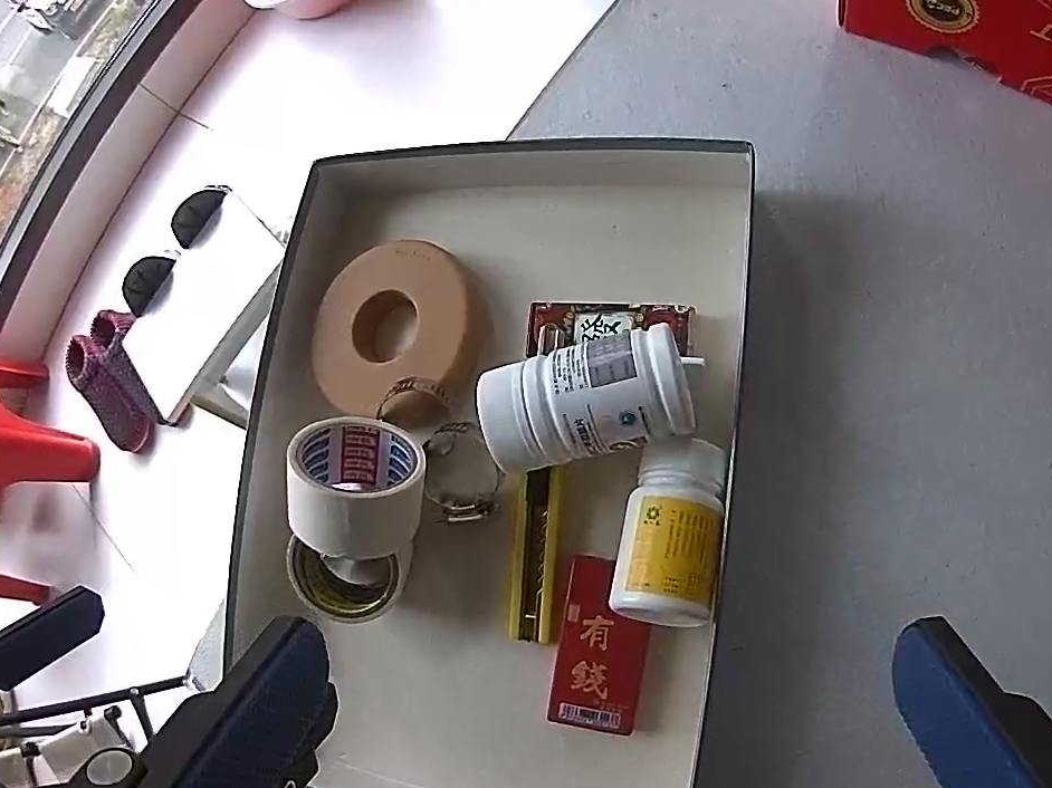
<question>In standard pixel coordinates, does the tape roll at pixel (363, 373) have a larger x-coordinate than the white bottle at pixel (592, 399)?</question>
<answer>no</answer>
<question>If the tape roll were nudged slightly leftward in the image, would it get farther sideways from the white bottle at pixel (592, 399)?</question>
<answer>yes</answer>
